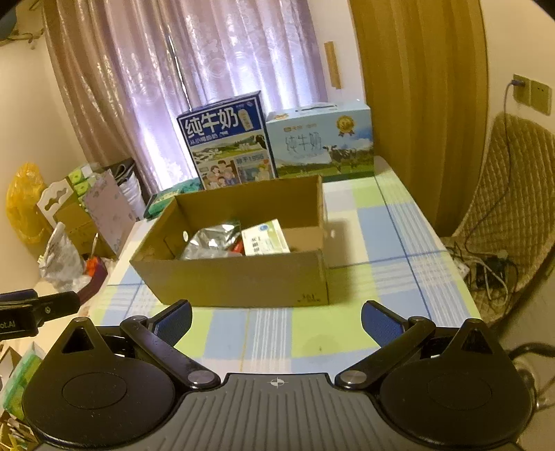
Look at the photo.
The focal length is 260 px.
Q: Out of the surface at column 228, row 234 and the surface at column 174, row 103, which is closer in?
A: surface at column 228, row 234
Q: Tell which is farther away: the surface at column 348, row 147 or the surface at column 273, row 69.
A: surface at column 273, row 69
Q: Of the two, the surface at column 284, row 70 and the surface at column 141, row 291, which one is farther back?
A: surface at column 284, row 70
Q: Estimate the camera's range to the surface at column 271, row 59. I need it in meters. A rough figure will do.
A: 1.3
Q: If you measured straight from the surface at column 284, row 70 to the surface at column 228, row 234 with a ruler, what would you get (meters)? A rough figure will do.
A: 1.3
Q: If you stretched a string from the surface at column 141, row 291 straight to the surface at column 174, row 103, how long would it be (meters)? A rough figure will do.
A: 1.3
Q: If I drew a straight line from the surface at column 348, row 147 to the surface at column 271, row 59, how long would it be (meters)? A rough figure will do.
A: 1.0
